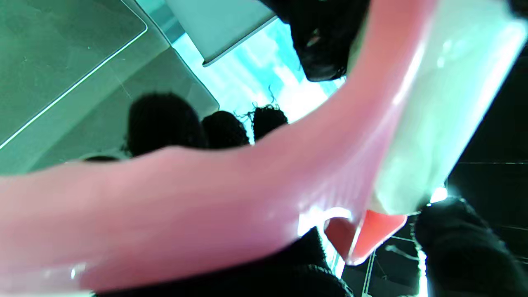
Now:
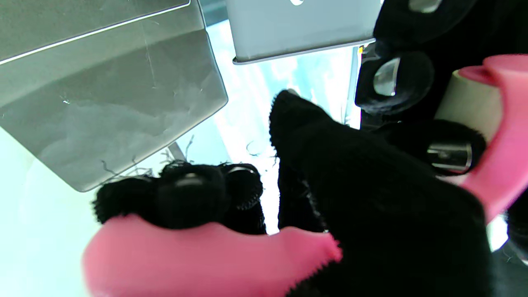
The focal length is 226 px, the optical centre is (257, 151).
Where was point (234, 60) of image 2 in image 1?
[204, 63]
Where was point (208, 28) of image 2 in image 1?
[173, 44]
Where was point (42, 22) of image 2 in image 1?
[20, 99]
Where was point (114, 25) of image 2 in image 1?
[84, 77]
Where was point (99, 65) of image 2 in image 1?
[85, 118]
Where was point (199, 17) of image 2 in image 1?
[161, 38]
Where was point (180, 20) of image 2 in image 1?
[143, 47]
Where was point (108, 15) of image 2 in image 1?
[76, 69]
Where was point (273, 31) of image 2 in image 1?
[226, 18]
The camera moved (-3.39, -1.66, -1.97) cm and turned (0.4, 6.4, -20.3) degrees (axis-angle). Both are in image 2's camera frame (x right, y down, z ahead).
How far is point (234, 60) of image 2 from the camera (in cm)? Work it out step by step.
In image 1: (204, 63)
Lens distortion: small
With the camera's turn undone = (204, 63) rotated by (-0.4, -6.4, 20.3) degrees = (212, 45)
Disparity in x = 212 - 234 = -22 px
Pixels from centre = 212 - 257 = -45 px
Depth = (focal length × move right - pixels from centre × move ahead) / disparity = (226 × (-3.39) - (-45) × (-1.97)) / (-22) = (-766.14 - 88.65) / (-22) = -854.79 / (-22) = 38.9 cm
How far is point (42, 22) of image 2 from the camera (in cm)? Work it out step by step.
In image 1: (20, 99)
Lens distortion: small
With the camera's turn undone = (20, 99) rotated by (-0.4, -6.4, 20.3) degrees = (0, 0)
Disparity in x = 0 - 42 = -42 px
Pixels from centre = 0 - 257 = -257 px
Depth = (focal length × move right - pixels from centre × move ahead) / disparity = (226 × (-3.39) - (-257) × (-1.97)) / (-42) = (-766.14 - 506.29) / (-42) = -1272.43 / (-42) = 30.3 cm
